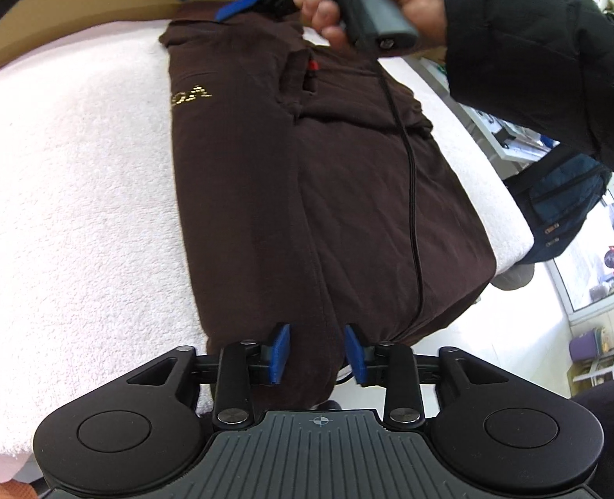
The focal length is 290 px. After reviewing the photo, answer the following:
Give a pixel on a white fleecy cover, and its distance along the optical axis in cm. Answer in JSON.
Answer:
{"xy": [80, 191], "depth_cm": 15.8}

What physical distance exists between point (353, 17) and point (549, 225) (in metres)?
0.655

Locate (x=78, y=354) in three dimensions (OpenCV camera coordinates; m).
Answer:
(-0.130, 0.057, 0.120)

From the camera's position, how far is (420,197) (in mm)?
261

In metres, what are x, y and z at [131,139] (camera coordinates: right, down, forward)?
(-0.138, -0.088, 0.190)

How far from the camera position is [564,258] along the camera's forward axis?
71.26 inches

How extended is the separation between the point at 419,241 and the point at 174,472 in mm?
235

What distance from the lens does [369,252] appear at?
210 millimetres

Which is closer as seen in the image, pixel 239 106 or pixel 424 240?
pixel 239 106

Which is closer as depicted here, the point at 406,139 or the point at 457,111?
the point at 406,139

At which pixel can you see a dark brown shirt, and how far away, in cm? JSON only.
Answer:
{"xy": [306, 171], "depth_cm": 22.2}

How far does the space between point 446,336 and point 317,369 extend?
3.723 feet

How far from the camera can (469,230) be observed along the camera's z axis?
268 mm

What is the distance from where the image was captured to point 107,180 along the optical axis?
0.169m

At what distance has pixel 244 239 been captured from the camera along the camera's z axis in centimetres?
17.4

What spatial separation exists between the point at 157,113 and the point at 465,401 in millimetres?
274

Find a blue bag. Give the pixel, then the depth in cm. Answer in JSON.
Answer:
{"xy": [561, 206], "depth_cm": 47.3}

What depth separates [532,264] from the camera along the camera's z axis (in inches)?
27.14

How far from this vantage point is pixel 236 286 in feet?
0.531

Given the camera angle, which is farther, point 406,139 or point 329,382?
point 406,139
